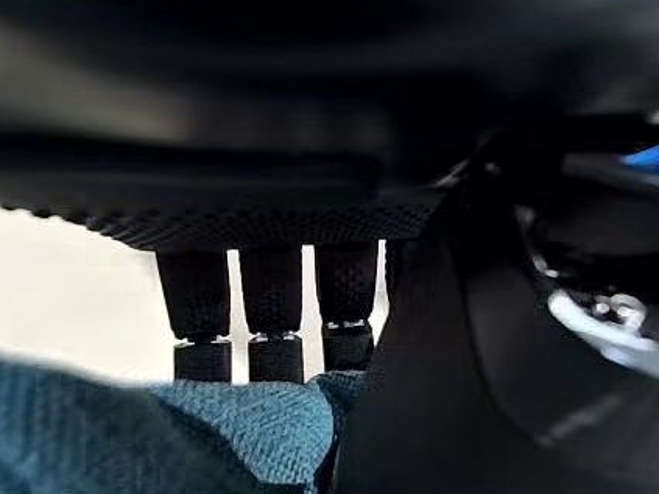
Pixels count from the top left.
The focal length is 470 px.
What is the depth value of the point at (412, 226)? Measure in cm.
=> The depth is 8.6 cm.
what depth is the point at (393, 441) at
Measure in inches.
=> Approximately 2.6 in.
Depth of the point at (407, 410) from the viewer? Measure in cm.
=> It's 6.5 cm away.
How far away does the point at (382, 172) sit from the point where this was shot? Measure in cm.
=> About 6.7 cm.
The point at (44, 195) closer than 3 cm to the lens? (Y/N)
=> N.
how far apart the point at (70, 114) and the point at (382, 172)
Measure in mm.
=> About 40 mm apart.
